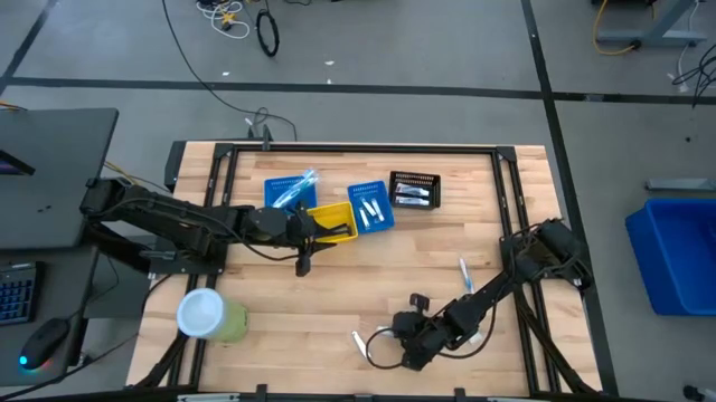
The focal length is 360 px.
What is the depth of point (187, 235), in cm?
88.7
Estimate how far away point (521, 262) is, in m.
0.655
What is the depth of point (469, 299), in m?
0.731
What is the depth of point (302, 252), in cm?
81.8
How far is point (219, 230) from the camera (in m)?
0.740
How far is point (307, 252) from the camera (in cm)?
80.5
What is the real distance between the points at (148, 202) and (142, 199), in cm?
1.2
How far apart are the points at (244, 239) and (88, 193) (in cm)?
31.1
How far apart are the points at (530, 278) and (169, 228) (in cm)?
79.0
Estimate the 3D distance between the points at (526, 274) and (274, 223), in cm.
48.8
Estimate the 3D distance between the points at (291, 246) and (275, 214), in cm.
11.8
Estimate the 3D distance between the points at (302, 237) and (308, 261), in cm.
5.7
